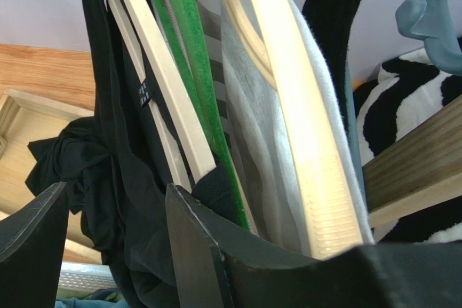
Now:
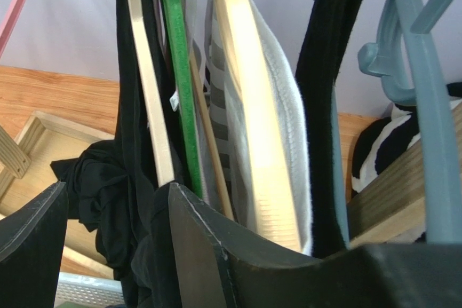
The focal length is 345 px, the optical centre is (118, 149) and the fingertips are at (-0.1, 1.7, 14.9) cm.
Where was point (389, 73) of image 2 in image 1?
[435, 35]
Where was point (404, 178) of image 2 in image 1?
[424, 153]
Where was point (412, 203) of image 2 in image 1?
[437, 182]
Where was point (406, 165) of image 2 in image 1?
[425, 138]
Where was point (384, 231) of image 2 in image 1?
[395, 211]
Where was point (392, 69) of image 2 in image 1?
[438, 29]
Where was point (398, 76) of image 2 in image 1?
[446, 38]
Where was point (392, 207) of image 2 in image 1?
[410, 186]
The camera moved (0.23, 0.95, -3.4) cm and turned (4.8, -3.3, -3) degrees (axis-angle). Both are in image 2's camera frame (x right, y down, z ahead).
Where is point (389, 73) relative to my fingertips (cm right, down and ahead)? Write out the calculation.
Match in image 1: (435, 35)
Lens distortion: small
Corrected for the turn = (435, 35) rotated by (-4.8, 3.3, 3) degrees = (471, 78)
Shift in x = 471 - 389 = 82 px
Pixels from centre = 471 - 118 = 353 px
Depth = (focal length × move right - pixels from centre × move ahead) / shift = (345 × 0.23 - 353 × (-3.4)) / 82 = (79.35 - (-1200.2)) / 82 = 1279.55 / 82 = 15.6 cm
Right of the camera ≈ 12.4 cm
Down from the camera ≈ -3.5 cm
From the fingertips = (right, down, depth) - fingertips = (12.4, -3.5, 15.6) - (-0.1, 1.7, 14.9) = (12.5, -5.2, 0.7) cm
If I closed now, would that point be between the fingertips? no
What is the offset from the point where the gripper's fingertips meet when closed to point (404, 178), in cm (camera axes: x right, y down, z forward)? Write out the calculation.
Match in image 1: (424, 153)
Lens distortion: small
Corrected for the turn = (424, 153) rotated by (-4.8, 3.3, 3) degrees = (462, 201)
Shift in x = 462 - 404 = 58 px
Pixels from centre = 462 - 118 = 344 px
Depth = (focal length × move right - pixels from centre × move ahead) / shift = (345 × 0.23 - 344 × (-3.4)) / 58 = (79.35 - (-1169.6)) / 58 = 1248.95 / 58 = 21.5 cm
Right of the camera ≈ 18.0 cm
Down from the camera ≈ 1.8 cm
From the fingertips = (right, down, depth) - fingertips = (18.0, 1.8, 21.5) - (-0.1, 1.7, 14.9) = (18.1, 0.1, 6.6) cm
If I closed now, would that point be between the fingertips? no
